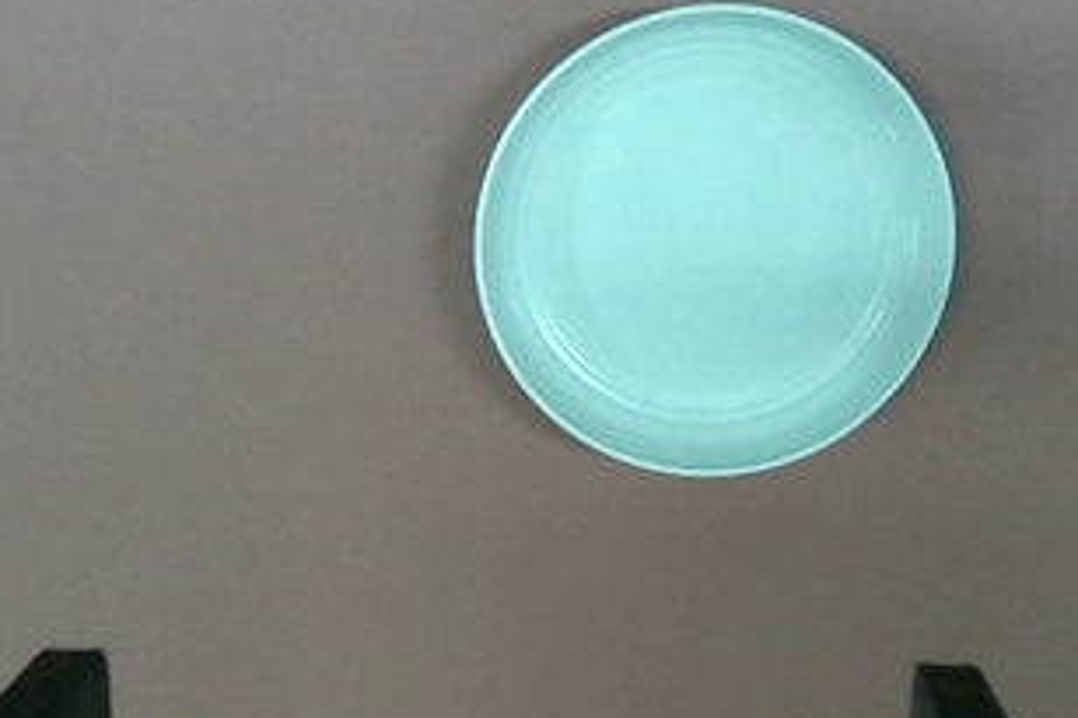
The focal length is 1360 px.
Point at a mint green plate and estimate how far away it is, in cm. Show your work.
Location: (715, 204)
Edge pixels: (477, 239), (953, 239)
Span in the image = 953 − 477 = 476 px
Real span ≈ 19.9 cm
Depth = focal length × real span / span in the image = 1360 × 19.9 / 476 = 56.9 cm
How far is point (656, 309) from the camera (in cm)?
58.9
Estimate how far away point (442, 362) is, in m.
0.594
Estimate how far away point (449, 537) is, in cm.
61.0
